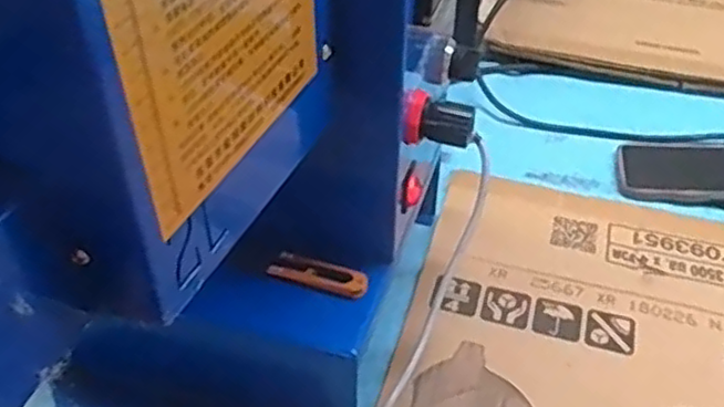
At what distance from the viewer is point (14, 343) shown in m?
0.283

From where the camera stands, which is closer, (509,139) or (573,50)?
(509,139)

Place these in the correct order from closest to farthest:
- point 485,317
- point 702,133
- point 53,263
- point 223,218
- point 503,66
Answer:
point 53,263, point 223,218, point 485,317, point 702,133, point 503,66

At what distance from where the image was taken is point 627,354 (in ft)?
1.874

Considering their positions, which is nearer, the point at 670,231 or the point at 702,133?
the point at 670,231

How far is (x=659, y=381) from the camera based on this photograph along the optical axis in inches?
21.65

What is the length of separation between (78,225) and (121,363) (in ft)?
0.999

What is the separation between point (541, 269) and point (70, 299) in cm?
42.7

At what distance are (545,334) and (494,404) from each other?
3.26 inches

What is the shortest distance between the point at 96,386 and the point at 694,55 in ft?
2.509

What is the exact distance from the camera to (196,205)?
319 mm

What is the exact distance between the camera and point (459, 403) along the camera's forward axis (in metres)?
0.535

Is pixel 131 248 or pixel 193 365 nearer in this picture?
pixel 131 248

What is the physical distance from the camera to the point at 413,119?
0.465m

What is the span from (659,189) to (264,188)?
50.2 centimetres

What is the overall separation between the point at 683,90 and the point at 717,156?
0.436 ft

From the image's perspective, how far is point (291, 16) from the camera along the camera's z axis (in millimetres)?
353

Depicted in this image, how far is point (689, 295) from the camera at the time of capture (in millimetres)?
615

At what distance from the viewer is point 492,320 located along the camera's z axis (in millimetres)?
594

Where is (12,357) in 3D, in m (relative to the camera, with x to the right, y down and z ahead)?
(-0.132, 0.058, 0.282)

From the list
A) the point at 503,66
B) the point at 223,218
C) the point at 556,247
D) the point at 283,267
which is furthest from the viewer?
the point at 503,66

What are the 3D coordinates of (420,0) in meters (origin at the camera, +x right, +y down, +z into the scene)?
(0.032, -0.112, 0.411)

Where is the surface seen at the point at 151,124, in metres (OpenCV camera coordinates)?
(-0.077, -0.029, 0.272)
